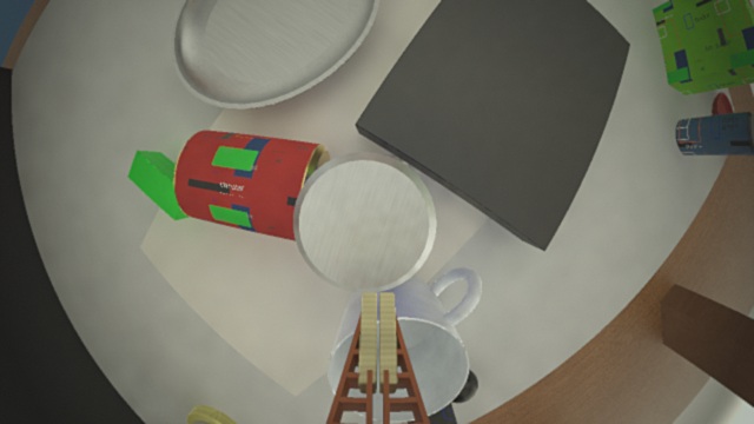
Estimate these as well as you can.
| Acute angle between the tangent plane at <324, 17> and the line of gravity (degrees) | 90 degrees |
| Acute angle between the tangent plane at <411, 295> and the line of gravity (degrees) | 2 degrees |
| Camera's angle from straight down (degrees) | 7 degrees |
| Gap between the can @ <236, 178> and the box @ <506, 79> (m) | 0.027 meters |
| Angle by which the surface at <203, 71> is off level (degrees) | 29 degrees |
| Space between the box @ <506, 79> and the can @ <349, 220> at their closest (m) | 0.012 meters |
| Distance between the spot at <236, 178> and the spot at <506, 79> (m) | 0.209 meters |
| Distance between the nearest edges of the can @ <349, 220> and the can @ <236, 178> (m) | 0.005 meters |
